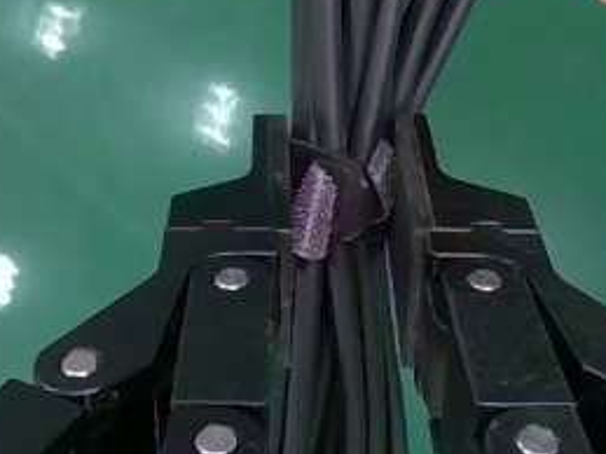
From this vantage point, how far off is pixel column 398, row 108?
It's roughly 157 mm from the lens.
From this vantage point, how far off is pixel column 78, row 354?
It's roughly 112 mm from the lens.
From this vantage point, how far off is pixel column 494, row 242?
It's roughly 133 mm from the lens.
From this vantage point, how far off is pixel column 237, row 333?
It's roughly 113 mm from the lens.
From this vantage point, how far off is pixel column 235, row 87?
It's roughly 779 mm from the lens.
